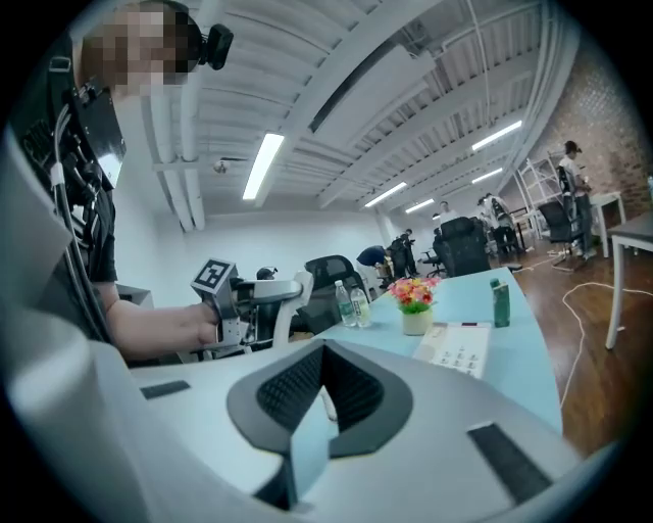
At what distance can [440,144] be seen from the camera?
2.652 metres

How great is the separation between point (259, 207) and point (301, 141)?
1596 mm

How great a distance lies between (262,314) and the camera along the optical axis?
0.775ft

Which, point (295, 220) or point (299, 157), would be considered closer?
point (299, 157)

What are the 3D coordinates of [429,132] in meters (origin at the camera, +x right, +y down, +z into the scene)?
(2.064, -2.600, 2.243)

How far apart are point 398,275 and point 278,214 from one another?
8.917 ft

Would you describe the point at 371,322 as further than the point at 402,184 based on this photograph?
No

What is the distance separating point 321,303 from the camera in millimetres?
805

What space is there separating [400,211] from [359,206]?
171.8cm

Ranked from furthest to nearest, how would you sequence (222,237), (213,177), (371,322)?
(222,237) > (213,177) > (371,322)

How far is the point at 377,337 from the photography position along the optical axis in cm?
52.4

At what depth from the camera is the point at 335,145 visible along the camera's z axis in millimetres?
1866

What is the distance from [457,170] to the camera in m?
3.453

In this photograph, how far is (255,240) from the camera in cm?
284.8

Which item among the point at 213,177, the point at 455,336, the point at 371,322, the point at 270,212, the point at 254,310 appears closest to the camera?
the point at 254,310

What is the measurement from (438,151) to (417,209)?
2414mm

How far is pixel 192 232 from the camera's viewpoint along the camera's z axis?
88.14 inches

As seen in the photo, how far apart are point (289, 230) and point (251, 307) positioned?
126.43 inches

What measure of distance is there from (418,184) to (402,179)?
117.1 cm

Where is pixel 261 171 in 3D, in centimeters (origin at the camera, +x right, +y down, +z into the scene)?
(-78.5, -107.7, 162.5)

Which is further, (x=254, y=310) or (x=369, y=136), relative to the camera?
(x=369, y=136)

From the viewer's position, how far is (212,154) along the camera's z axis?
64.20 inches

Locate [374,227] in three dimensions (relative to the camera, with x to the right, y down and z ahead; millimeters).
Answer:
(1571, -1097, 4880)
